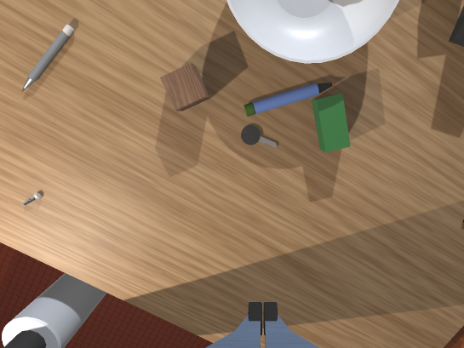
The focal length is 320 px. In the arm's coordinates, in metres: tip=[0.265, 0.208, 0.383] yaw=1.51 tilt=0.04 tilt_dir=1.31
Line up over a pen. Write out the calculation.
Pen: pixel (48, 55)
Spot straight below the gripper: (253, 184)
Offset right in the picture ≈ -0.247 m
Offset up in the picture ≈ 0.166 m
Picture right, in the arm's axes = (cos(yaw), sin(yaw)) = (cos(1.51), sin(1.51)) = (0.061, 0.998)
Picture up, in the arm's axes = (-sin(yaw), cos(yaw)) = (-0.998, 0.061)
Move = offset right · picture right + offset up · picture up = -0.247 · (0.061, 0.998) + 0.166 · (-0.998, 0.061) = (-0.181, -0.236) m
Goal = tip + move = (0.265, 0.208) + (-0.181, -0.236) = (0.084, -0.028) m
Length of the move = √((-0.181)² + (-0.236)²) = 0.297 m
Lined up before moving (within 0.02 m)? 0.297 ≥ 0.02, so no
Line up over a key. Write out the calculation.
Key: pixel (254, 136)
Spot straight below the gripper: (253, 184)
Offset right in the picture ≈ 0.003 m
Offset up in the picture ≈ 0.065 m
Picture right, in the arm's axes = (cos(yaw), sin(yaw)) = (cos(1.51), sin(1.51)) = (0.061, 0.998)
Picture up, in the arm's axes = (-sin(yaw), cos(yaw)) = (-0.998, 0.061)
Move = offset right · picture right + offset up · picture up = 0.003 · (0.061, 0.998) + 0.065 · (-0.998, 0.061) = (-0.065, 0.007) m
Goal = tip + move = (0.265, 0.208) + (-0.065, 0.007) = (0.200, 0.215) m
Length of the move = √((-0.065)² + 0.007²) = 0.065 m
Lined up before moving (within 0.02 m)? 0.065 ≥ 0.02, so no
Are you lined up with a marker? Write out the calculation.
Marker: pixel (286, 98)
Spot straight below the gripper: (253, 184)
Offset right in the picture ≈ 0.043 m
Offset up in the picture ≈ 0.113 m
Picture right, in the arm's axes = (cos(yaw), sin(yaw)) = (cos(1.51), sin(1.51)) = (0.061, 0.998)
Picture up, in the arm's axes = (-sin(yaw), cos(yaw)) = (-0.998, 0.061)
Move = offset right · picture right + offset up · picture up = 0.043 · (0.061, 0.998) + 0.113 · (-0.998, 0.061) = (-0.110, 0.050) m
Goal = tip + move = (0.265, 0.208) + (-0.110, 0.050) = (0.155, 0.258) m
Length of the move = √((-0.110)² + 0.050²) = 0.121 m
Lined up (within 0.02 m)? 0.121 ≥ 0.02, so no
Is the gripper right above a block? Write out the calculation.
Block: pixel (331, 122)
Spot straight below the gripper: (253, 184)
Offset right in the picture ≈ 0.097 m
Offset up in the picture ≈ 0.083 m
Picture right, in the arm's axes = (cos(yaw), sin(yaw)) = (cos(1.51), sin(1.51)) = (0.061, 0.998)
Picture up, in the arm's axes = (-sin(yaw), cos(yaw)) = (-0.998, 0.061)
Move = offset right · picture right + offset up · picture up = 0.097 · (0.061, 0.998) + 0.083 · (-0.998, 0.061) = (-0.077, 0.102) m
Goal = tip + move = (0.265, 0.208) + (-0.077, 0.102) = (0.188, 0.310) m
Length of the move = √((-0.077)² + 0.102²) = 0.128 m
Lined up (within 0.02 m)? 0.128 ≥ 0.02, so no
